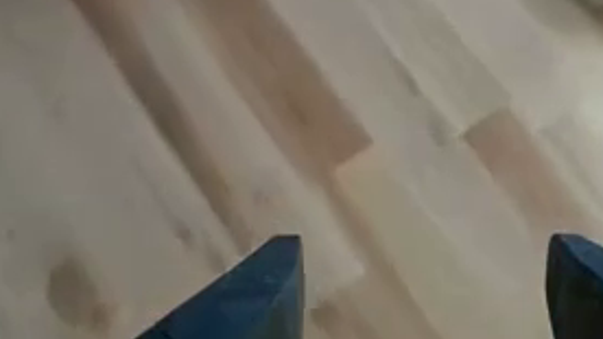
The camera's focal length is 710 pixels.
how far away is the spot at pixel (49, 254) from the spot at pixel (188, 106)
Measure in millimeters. 91 millimeters
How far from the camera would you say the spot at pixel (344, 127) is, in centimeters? 35.5 centimeters
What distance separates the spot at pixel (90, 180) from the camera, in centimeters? 31.8 centimeters
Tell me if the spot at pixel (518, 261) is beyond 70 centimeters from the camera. no
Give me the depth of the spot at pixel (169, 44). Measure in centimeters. 35.5 centimeters
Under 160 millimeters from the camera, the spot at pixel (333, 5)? no
